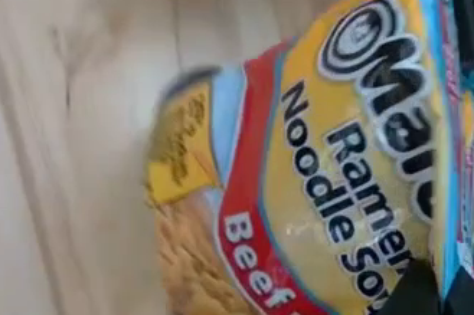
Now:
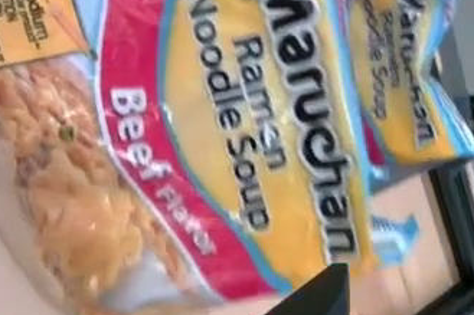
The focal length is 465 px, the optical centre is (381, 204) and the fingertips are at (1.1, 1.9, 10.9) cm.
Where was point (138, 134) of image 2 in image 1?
[253, 262]
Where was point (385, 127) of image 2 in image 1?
out of view
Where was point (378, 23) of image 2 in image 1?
out of view
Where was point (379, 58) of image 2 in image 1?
out of view
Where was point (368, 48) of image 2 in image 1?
out of view
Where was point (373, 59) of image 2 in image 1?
out of view
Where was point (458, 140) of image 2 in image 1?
out of view
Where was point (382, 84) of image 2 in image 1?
out of view
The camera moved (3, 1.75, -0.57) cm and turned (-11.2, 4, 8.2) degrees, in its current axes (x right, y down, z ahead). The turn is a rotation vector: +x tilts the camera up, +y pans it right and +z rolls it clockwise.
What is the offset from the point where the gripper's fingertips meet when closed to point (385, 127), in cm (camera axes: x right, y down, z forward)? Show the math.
In image 1: out of view, so can't triangulate
Estimated depth ≈ 24.3 cm
Right of the camera = (x - centre x) * depth / focal length = (385 - 381) * 24.3 / 465 = 0.2 cm
Down from the camera = (y - centre y) * depth / focal length = (127 - 204) * 24.3 / 465 = -4.0 cm
Offset = (right, down, depth) - fingertips = (0.2, -4.0, 24.3) - (1.1, 1.9, 10.9) = (-0.9, -5.9, 13.4) cm
Between the fingers? no
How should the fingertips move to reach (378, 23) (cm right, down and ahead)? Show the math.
In image 1: out of view, so can't triangulate
Estimated depth ≈ 23.0 cm
Right of the camera = (x - centre x) * depth / focal length = (378 - 381) * 23.0 / 465 = -0.1 cm
Down from the camera = (y - centre y) * depth / focal length = (23 - 204) * 23.0 / 465 = -9.0 cm
Offset = (right, down, depth) - fingertips = (-0.1, -9.0, 23.0) - (1.1, 1.9, 10.9) = (-1.2, -10.9, 12.1) cm
Between the fingers? no
